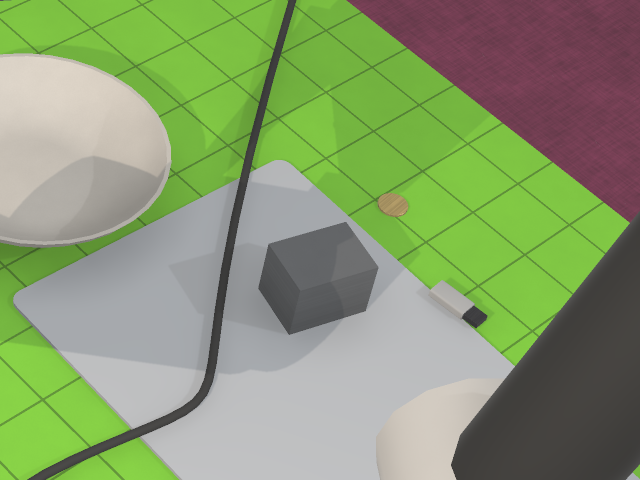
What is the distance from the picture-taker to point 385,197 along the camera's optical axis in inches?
53.53

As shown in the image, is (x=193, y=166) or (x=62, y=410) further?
(x=193, y=166)

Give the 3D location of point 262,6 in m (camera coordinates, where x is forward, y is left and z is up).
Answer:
(1.483, 0.044, 0.180)

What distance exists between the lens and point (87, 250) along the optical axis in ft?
4.190

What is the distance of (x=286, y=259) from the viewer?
124.0cm

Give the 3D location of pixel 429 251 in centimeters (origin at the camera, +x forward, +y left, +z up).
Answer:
(133.4, -7.6, -0.8)

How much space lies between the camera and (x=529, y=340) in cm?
129.3

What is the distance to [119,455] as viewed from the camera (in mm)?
1167

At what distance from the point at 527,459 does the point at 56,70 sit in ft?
1.958

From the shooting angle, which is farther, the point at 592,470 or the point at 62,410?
the point at 62,410

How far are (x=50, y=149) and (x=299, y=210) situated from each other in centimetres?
17.7

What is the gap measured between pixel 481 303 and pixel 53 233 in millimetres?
292

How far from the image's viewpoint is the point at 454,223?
135.7cm

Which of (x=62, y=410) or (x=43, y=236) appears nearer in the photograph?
(x=62, y=410)

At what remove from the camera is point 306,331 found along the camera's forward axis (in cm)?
125.9

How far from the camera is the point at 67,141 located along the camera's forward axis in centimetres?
133.8

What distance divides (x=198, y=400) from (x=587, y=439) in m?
0.401
